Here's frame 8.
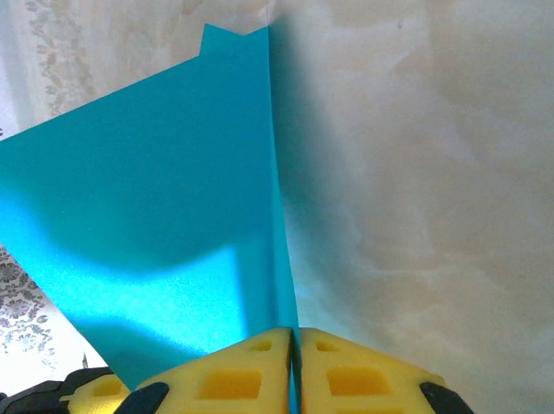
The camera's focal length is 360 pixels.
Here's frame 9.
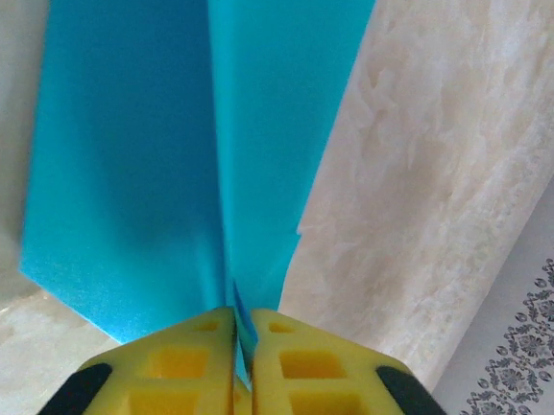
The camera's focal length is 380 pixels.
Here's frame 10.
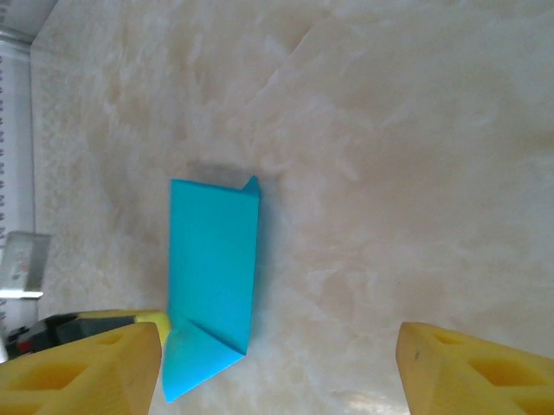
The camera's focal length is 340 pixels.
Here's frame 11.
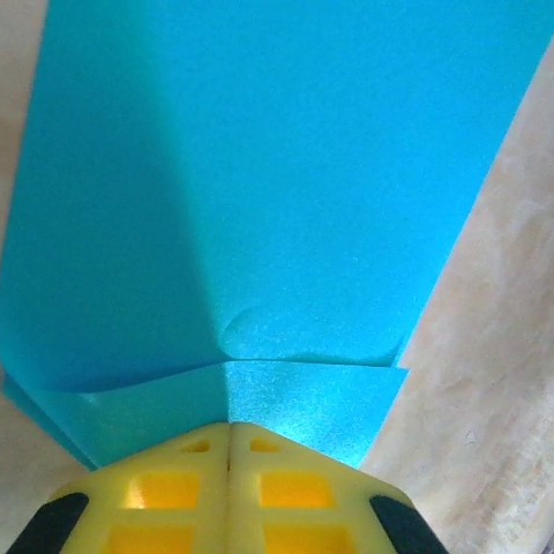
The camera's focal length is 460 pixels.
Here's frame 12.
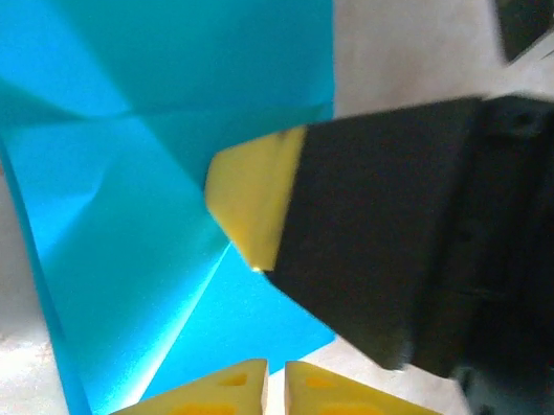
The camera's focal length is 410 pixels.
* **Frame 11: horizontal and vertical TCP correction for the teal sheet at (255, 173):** Right 0.2 inches, up 2.2 inches
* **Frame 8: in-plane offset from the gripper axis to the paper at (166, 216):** Left 1.6 inches, up 0.8 inches
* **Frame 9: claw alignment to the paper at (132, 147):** Left 1.0 inches, up 1.7 inches
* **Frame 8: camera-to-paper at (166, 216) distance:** 4.5 inches
